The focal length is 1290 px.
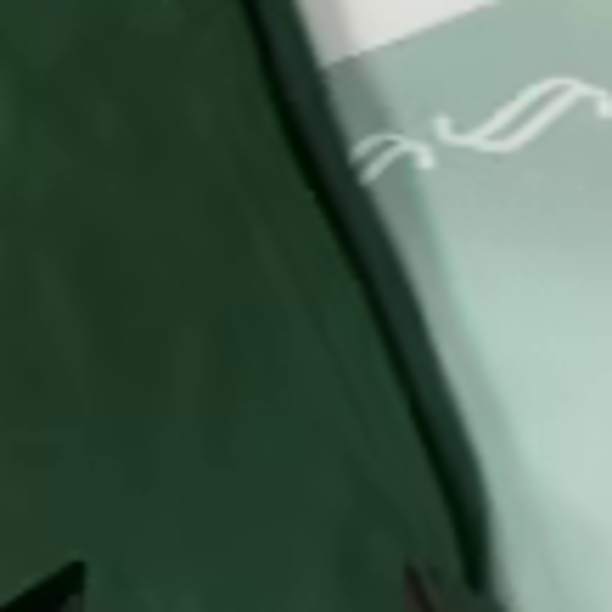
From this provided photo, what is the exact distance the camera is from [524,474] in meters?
0.246

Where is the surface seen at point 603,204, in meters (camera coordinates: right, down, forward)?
(0.050, -0.017, 0.223)

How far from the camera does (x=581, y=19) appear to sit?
0.216 metres

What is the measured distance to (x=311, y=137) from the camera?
25.5cm

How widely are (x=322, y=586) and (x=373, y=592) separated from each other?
0.48 inches

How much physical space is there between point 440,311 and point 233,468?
68 millimetres

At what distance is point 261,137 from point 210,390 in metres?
0.060

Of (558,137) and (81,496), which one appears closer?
(558,137)

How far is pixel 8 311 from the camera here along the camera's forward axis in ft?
1.028

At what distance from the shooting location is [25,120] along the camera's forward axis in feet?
0.987

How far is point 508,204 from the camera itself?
0.766 ft

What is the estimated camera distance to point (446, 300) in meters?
0.246

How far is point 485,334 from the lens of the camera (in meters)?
0.243

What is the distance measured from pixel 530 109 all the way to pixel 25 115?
129mm

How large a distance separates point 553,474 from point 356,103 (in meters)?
0.079

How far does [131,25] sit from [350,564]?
125mm

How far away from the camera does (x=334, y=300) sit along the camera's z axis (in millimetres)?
263

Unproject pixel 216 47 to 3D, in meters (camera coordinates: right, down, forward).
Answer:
(-0.018, -0.052, 0.262)

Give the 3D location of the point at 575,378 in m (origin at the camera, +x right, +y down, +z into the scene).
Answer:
(0.048, 0.013, 0.235)
